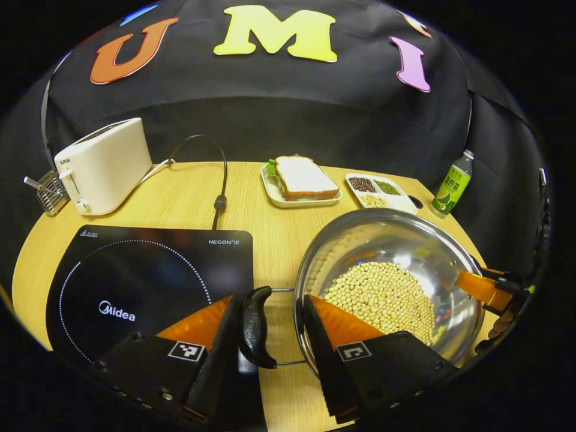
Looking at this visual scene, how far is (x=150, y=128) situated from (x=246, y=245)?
498mm

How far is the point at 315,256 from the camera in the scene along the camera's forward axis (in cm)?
17.5

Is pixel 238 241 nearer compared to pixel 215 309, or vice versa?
pixel 215 309

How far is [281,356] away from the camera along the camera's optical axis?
13.6 cm

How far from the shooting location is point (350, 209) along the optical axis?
0.342m

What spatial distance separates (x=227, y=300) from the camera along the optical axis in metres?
0.128

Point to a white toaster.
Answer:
(99,165)

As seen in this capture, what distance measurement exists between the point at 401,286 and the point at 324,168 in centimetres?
37.3

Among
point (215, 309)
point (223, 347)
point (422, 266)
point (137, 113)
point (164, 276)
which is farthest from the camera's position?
point (137, 113)

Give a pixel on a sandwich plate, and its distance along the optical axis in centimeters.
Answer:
(300,186), 32.5 centimeters

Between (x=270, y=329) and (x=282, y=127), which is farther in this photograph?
(x=282, y=127)

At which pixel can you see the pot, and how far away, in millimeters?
(390, 282), 205 millimeters

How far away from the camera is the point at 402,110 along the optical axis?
45.0cm

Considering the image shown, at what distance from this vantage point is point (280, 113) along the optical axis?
45.5 cm

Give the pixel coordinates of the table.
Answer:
(181, 204)

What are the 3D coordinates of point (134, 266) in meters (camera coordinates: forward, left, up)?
(0.145, 0.159, -0.060)

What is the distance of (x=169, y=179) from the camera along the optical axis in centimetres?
35.5

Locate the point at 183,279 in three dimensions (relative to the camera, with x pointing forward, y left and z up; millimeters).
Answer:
(152, 97, -69)

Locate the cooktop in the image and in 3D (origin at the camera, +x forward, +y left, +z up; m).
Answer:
[150,282], at (0.139, 0.131, -0.073)

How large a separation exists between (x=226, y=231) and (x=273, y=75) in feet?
1.563

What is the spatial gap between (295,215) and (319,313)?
21.6 cm

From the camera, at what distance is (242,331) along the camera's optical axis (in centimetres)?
10.0
